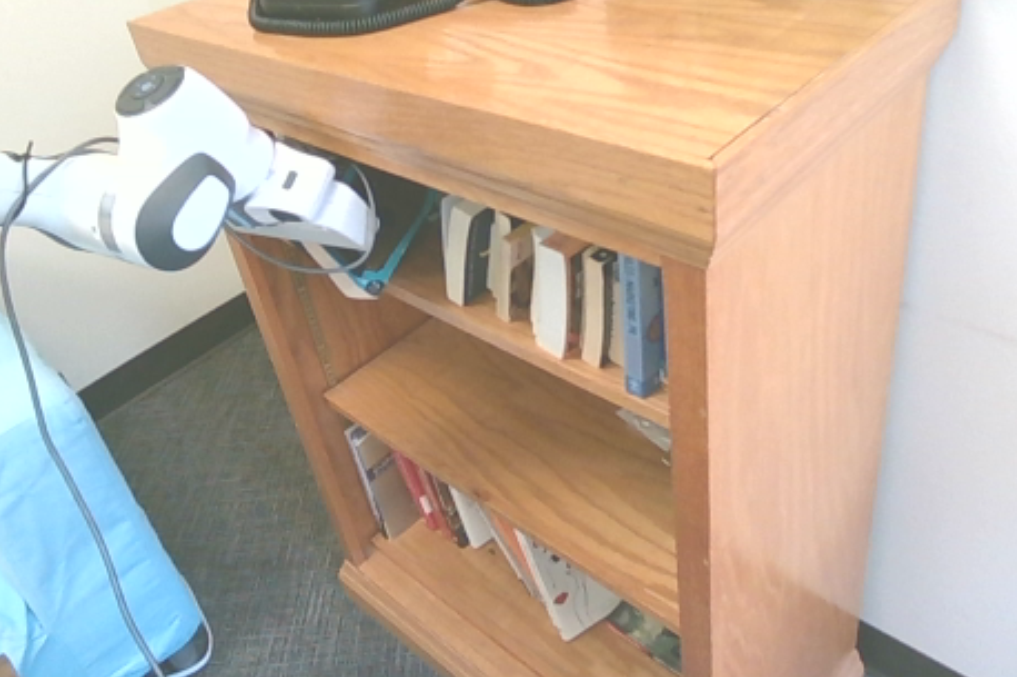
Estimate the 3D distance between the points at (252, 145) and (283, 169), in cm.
4.4
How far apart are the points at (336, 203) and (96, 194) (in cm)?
21.5
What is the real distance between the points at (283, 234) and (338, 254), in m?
0.065
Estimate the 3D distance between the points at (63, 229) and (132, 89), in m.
0.145
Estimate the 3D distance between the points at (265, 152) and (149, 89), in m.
0.123
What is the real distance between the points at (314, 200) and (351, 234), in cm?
5.6
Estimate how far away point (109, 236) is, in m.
0.753
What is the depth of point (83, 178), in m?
0.777
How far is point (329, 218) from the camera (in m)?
0.851
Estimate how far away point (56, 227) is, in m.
0.788
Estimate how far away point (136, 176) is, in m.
0.739
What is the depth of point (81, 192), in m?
0.771
